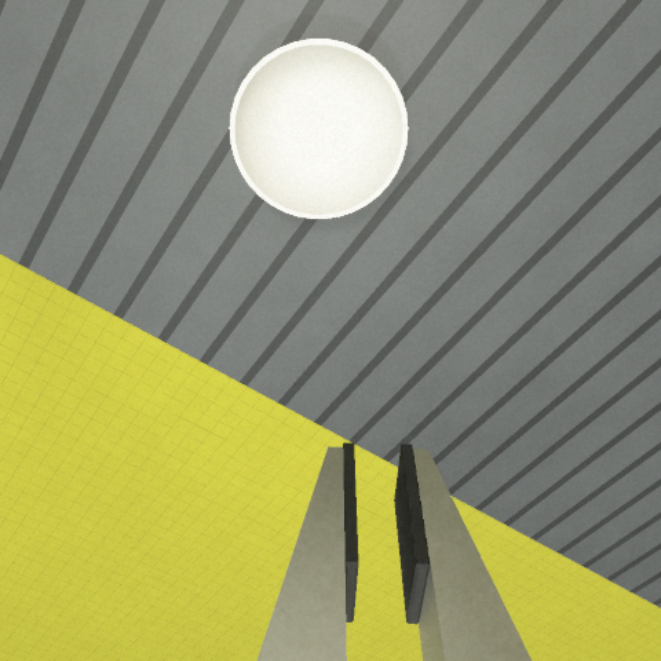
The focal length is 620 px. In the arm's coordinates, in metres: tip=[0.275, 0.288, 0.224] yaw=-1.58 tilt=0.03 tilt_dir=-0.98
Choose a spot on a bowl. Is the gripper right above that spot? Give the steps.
Bowl: pixel (318, 128)
Going straight down, the gripper lands at: (337, 109)
Gap right in the image ≈ -0.012 m
Gap up in the image ≈ -0.013 m
Image right, in the arm's axes = (cos(yaw), sin(yaw)) = (cos(-1.58), sin(-1.58)) = (-0.009, -1.000)
Image up, in the arm's axes = (-sin(yaw), cos(yaw)) = (1.000, -0.009)
Move = gap right × image right + gap up × image up = -0.012 × (-0.009, -1.000) + (-0.013) × (1.000, -0.009) = (-0.013, 0.012) m
Target = tip + move = (0.275, 0.288) + (-0.013, 0.012) = (0.262, 0.300) m
Distance to move = √((-0.013)² + 0.012²) = 0.018 m
Lined up (within 0.02 m)? 0.018 < 0.02, so yes
